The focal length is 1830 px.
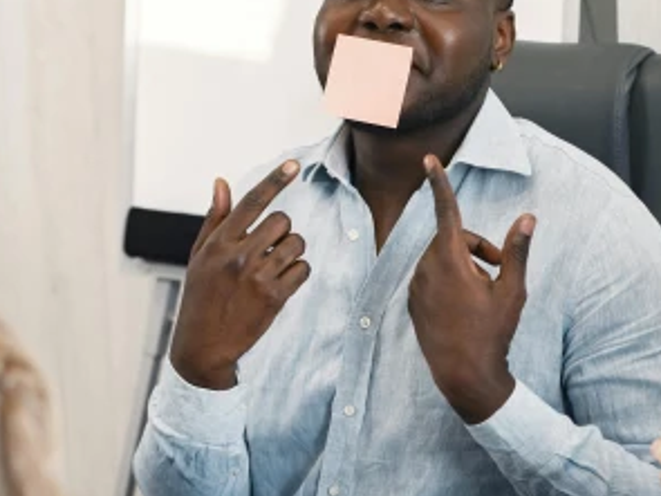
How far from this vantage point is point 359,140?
2.00m

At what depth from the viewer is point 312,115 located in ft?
8.74

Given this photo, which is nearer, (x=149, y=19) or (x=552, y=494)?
(x=552, y=494)

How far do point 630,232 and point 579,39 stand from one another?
2.08ft

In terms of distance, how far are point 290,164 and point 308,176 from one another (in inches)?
12.3

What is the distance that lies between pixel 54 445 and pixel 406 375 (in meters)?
0.89

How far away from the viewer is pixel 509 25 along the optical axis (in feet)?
6.57

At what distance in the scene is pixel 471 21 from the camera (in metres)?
1.92

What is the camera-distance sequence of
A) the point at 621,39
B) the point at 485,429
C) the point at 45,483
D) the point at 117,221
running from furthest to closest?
the point at 117,221
the point at 621,39
the point at 485,429
the point at 45,483

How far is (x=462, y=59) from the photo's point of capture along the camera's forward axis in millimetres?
1911

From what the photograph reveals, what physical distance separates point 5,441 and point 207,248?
826 millimetres

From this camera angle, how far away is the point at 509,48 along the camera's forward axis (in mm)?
2022

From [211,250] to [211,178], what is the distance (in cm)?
98

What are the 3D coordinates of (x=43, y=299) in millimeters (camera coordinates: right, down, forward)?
(-507, 92, 3252)

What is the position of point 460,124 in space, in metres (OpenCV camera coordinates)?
(0.14, -0.13, 1.96)

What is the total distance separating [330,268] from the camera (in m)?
2.01

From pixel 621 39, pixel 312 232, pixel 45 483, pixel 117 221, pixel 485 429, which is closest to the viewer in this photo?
pixel 45 483

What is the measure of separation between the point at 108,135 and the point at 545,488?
156 centimetres

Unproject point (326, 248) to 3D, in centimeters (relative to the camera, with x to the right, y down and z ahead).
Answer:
(0, 0, 203)

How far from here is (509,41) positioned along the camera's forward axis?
6.60 ft

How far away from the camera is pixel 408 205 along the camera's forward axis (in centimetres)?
198

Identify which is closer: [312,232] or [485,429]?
[485,429]

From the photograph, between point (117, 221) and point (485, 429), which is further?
point (117, 221)
